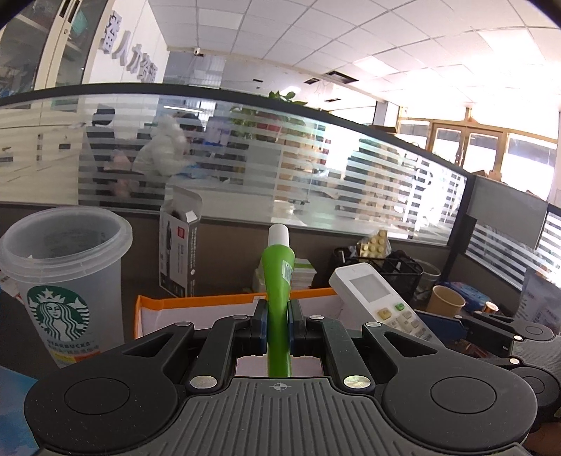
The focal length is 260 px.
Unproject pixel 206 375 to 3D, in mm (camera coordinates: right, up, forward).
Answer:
(-20, -35, 61)

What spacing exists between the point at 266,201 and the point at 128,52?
2.887 m

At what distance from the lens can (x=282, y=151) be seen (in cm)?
43.0

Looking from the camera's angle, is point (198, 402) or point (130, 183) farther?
point (130, 183)

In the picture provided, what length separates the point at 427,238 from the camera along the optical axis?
1.971ft

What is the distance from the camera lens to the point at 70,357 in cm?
19.3

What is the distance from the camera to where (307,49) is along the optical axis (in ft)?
10.515

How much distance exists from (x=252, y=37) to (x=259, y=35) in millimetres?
173

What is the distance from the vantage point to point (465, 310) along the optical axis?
0.477 meters

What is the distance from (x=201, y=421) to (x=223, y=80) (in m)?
5.309

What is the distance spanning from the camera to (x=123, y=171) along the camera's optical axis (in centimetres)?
37.1

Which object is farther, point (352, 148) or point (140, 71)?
point (140, 71)

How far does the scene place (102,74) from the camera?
5.097 feet

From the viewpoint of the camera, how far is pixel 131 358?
0.207 ft

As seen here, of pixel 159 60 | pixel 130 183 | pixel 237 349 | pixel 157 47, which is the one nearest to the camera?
pixel 237 349

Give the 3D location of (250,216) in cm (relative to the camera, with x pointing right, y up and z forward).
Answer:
(-5.4, 4.5, 46.2)

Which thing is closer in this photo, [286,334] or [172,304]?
[286,334]

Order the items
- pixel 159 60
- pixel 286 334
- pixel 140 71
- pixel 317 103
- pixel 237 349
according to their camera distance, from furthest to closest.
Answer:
pixel 317 103 → pixel 159 60 → pixel 140 71 → pixel 286 334 → pixel 237 349

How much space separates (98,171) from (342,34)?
3400 millimetres

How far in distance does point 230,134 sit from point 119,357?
1.303 ft

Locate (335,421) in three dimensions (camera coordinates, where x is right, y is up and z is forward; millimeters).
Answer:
(11, -38, 45)

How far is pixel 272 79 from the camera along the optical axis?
444.1cm

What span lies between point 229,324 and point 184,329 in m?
0.017
